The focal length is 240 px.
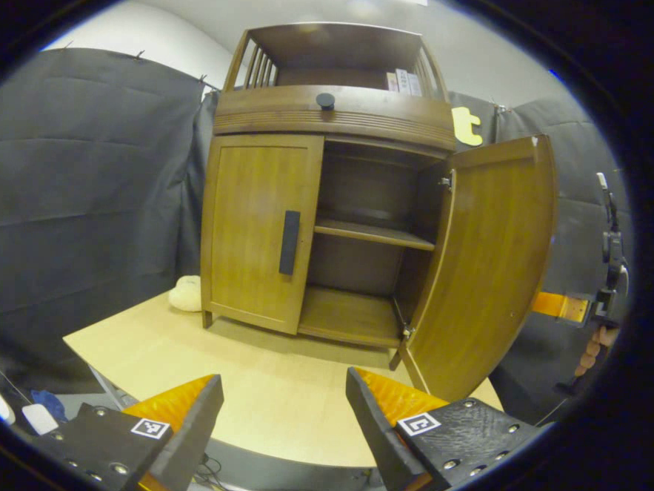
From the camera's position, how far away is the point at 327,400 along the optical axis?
427 mm

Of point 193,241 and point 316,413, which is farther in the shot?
point 193,241

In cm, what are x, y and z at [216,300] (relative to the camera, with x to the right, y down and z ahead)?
(-29.7, 17.4, 58.1)

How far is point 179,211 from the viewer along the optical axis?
1.174 meters

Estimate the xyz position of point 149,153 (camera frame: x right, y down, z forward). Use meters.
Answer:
(-0.879, -0.567, 0.879)

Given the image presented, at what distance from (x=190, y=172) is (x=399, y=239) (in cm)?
125.8

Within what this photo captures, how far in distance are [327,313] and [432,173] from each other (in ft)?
1.734

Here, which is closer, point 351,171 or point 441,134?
point 441,134

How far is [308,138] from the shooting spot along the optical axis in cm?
46.4

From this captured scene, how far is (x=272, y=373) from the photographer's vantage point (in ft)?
1.601

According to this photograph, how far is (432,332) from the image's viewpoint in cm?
44.0

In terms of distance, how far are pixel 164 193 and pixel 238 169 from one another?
0.877 m

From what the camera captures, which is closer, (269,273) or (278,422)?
(278,422)

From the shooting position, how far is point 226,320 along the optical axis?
68.6 centimetres

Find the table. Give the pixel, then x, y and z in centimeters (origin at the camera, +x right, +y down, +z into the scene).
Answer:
(261, 398), at (-12.0, 37.3, 39.4)

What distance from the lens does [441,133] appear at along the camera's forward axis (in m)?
0.421

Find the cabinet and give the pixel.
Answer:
(320, 205)

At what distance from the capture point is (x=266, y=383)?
449mm

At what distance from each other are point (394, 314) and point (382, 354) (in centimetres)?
14.6
